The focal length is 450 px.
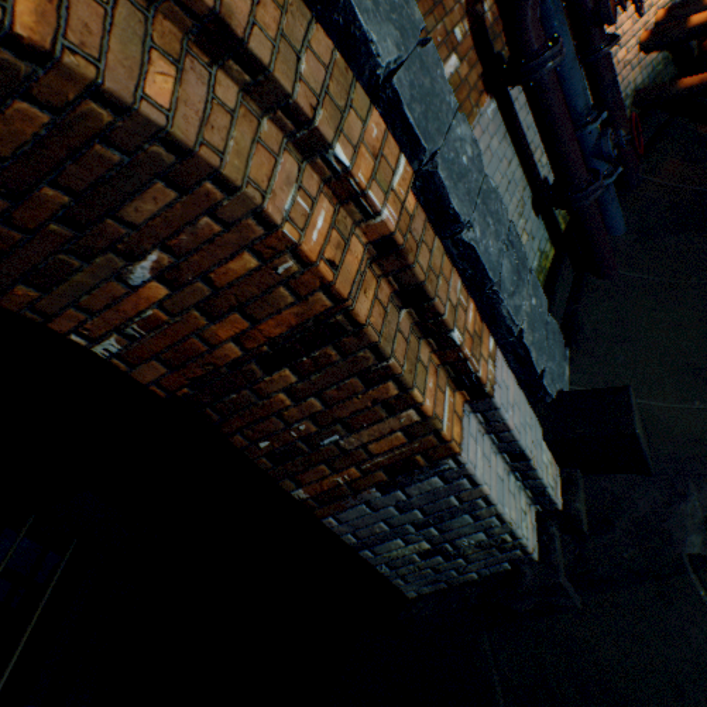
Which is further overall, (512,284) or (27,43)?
(512,284)

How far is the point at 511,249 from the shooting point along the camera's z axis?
8.85 feet

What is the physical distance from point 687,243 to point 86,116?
15.1 feet

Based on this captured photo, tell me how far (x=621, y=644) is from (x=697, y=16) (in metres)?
5.17

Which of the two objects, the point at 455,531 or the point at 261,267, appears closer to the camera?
the point at 261,267

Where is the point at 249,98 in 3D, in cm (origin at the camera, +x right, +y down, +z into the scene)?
(-31, -75, 126)

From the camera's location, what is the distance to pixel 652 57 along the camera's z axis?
15.2 ft

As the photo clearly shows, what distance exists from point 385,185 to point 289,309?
0.59 metres

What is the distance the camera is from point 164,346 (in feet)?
5.31

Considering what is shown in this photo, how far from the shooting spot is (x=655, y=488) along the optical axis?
275cm

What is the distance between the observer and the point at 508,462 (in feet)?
8.50

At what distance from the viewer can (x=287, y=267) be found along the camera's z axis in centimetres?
143

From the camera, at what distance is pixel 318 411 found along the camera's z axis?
6.31 feet

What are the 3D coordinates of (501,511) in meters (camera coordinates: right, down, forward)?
(0.76, 0.80, 2.40)

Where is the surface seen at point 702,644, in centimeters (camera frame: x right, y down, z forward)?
(177, 147, 247)

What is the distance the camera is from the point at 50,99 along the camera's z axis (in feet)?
2.86

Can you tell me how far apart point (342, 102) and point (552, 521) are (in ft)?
8.47

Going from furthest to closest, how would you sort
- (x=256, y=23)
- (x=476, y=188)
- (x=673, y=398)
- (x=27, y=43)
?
(x=673, y=398) → (x=476, y=188) → (x=256, y=23) → (x=27, y=43)

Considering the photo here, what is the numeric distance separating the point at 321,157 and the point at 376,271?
537 mm

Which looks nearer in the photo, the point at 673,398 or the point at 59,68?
the point at 59,68

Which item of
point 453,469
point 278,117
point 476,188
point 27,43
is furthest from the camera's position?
point 476,188

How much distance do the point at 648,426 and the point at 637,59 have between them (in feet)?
12.8

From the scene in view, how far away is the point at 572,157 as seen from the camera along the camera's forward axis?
321 centimetres
